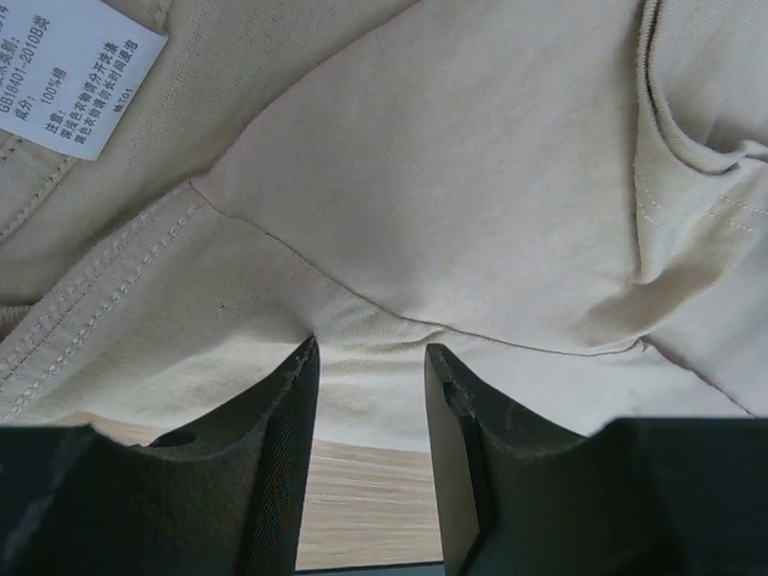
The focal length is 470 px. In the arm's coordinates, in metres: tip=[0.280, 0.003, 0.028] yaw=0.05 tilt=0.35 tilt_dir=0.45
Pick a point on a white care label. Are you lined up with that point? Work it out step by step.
White care label: pixel (76, 59)
Where the gripper would land: (362, 320)
Error right in the image ~ -0.054 m
Error up in the image ~ 0.087 m
Image right, in the arm's axes = (cos(yaw), sin(yaw)) = (cos(0.05), sin(0.05)) = (0.999, 0.050)
Image up, in the arm's axes = (-sin(yaw), cos(yaw)) = (-0.050, 0.999)
Move = error right * image right + error up * image up = -0.054 * (0.999, 0.050) + 0.087 * (-0.050, 0.999) = (-0.058, 0.084) m
Target = tip + move = (0.280, 0.003) + (-0.058, 0.084) = (0.222, 0.087) m
Length of the move = sqrt((-0.058)**2 + 0.084**2) = 0.102 m
Lined up (within 0.02 m)? 0.102 >= 0.02, so no
